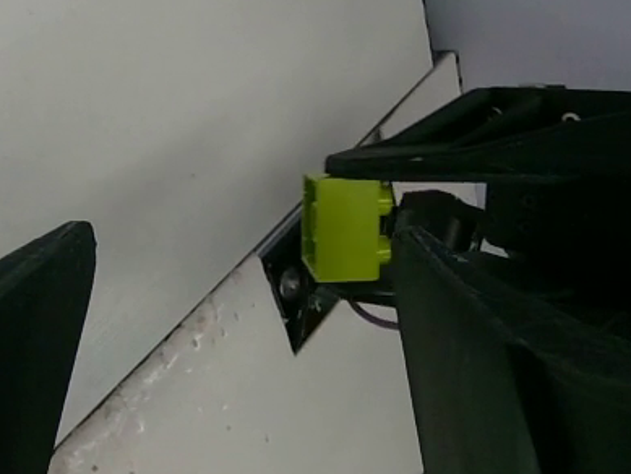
1. The lime green lego sits on which side of the fingers, left or right?
Right.
2. How far is the lime green lego from where the picture was taken? (Unit: inches) A rough figure will do.
7 inches.
